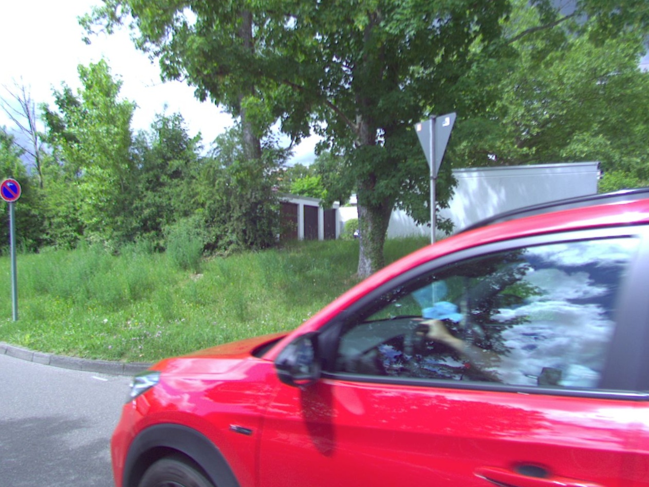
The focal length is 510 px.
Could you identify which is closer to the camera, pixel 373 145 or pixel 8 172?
pixel 373 145

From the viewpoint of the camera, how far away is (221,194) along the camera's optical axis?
47.0 ft

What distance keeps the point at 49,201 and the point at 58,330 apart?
15.8 m

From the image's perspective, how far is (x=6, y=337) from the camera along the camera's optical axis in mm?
8746

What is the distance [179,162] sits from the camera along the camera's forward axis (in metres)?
16.6

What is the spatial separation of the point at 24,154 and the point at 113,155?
1128cm

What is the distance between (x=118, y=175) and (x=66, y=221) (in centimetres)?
690

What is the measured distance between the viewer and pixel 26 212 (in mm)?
21395

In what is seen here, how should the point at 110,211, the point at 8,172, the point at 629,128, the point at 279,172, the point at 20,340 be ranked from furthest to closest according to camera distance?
the point at 629,128 → the point at 8,172 → the point at 110,211 → the point at 279,172 → the point at 20,340

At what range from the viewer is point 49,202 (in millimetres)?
22110

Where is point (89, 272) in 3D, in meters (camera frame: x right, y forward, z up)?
(-5.27, 11.09, -0.62)

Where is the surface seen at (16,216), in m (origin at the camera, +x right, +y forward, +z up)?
(-13.52, 21.54, 1.18)

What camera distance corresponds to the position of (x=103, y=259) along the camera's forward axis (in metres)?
13.2

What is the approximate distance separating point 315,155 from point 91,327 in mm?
6846

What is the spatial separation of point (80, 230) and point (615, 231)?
2317cm

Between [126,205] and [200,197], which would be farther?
[126,205]

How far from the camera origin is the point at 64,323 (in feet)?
29.5

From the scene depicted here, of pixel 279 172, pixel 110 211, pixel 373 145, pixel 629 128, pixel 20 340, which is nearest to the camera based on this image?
pixel 20 340

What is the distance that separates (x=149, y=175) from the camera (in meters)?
16.1

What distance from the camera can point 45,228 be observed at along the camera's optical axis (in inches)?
853

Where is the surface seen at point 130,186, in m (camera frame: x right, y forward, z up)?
(-6.65, 17.13, 1.89)

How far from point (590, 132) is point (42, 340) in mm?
25171

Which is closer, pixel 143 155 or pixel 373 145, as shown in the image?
pixel 373 145
